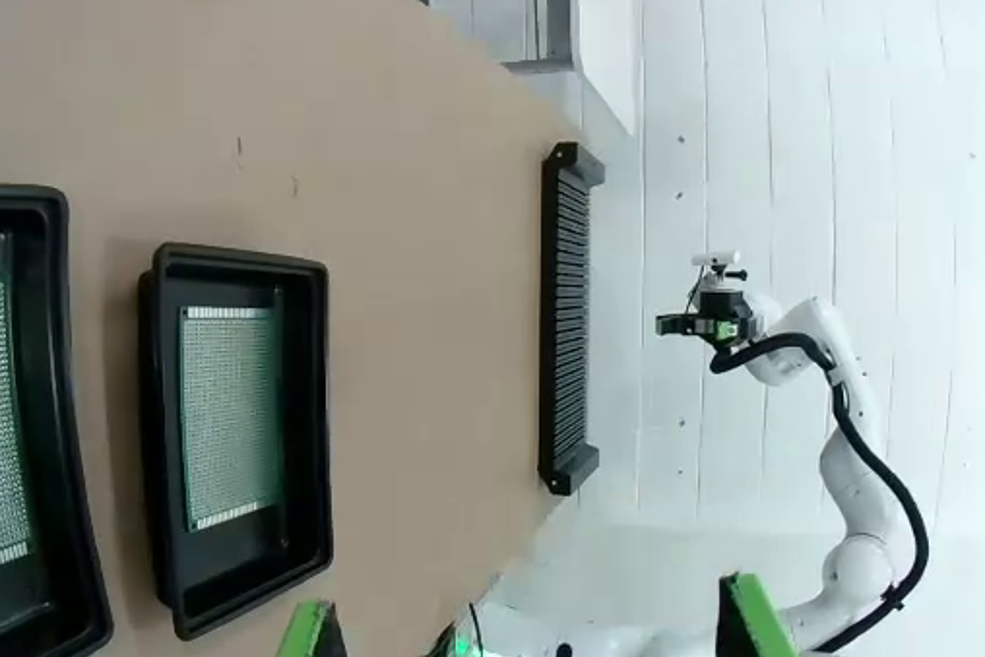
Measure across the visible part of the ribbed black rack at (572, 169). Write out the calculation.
True size ~ 47.7 cm
Edges: (566, 493), (573, 144)
Size in pixels = sqrt((573 - 566)**2 + (493 - 144)**2) = 349 px
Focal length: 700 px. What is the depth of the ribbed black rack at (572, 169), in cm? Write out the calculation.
Distance from the camera = focal length * true size / size in pixels = 700 * 47.7 / 349 = 95.7 cm
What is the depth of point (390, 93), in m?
0.512
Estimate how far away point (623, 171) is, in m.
2.084
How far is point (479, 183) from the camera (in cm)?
70.3
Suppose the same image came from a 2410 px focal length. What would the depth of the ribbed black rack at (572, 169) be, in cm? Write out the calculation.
Distance from the camera = focal length * true size / size in pixels = 2410 * 47.7 / 349 = 329.4 cm
